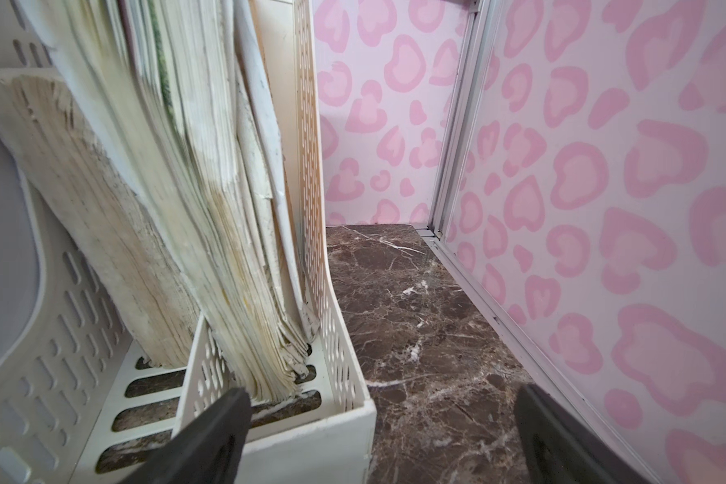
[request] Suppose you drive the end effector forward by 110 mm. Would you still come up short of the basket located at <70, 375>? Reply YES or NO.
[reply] NO
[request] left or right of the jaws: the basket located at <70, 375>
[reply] left
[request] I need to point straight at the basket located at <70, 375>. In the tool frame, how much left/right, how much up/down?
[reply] left by 191 mm, down by 53 mm
